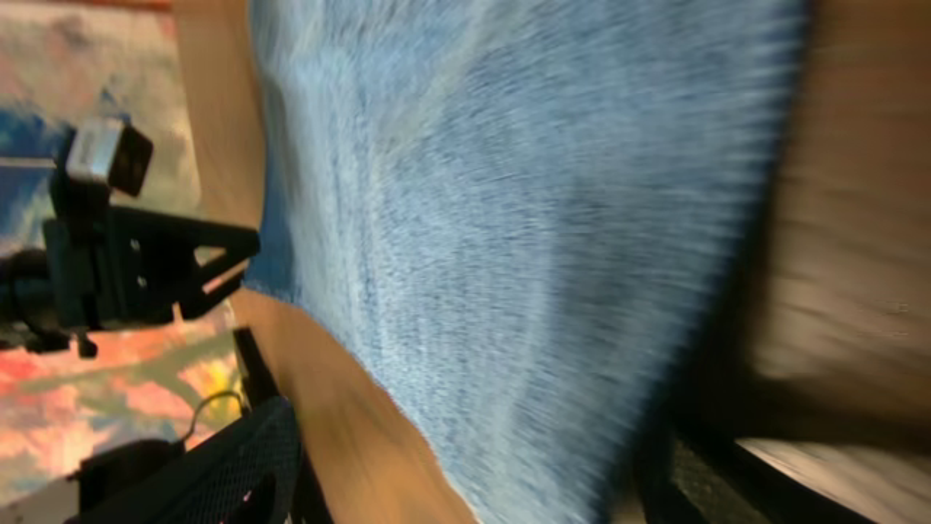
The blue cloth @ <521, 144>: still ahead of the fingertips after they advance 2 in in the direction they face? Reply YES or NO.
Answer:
NO.
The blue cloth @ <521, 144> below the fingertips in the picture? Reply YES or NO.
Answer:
NO.
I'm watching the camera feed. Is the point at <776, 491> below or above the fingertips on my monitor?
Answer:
The point at <776, 491> appears below the fingertips in the image.
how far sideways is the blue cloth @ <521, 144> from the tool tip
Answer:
Around 0.5 in to the right.
